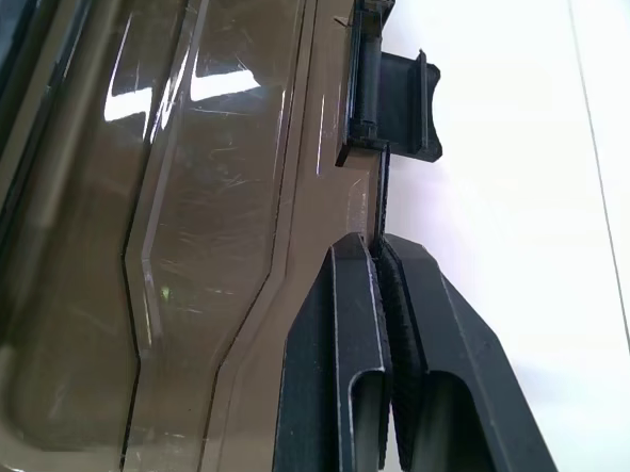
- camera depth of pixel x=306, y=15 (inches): 6.0
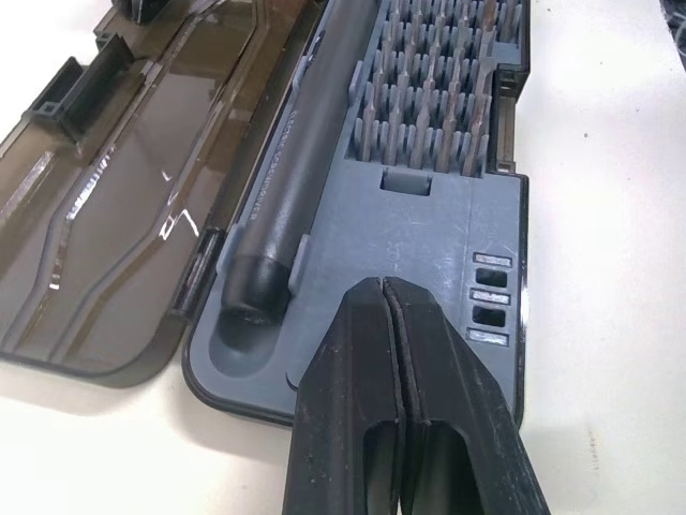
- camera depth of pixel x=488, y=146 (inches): 5.1
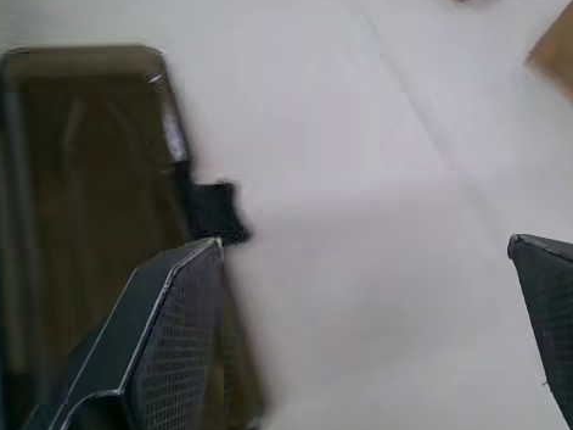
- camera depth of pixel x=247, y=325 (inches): 8.2
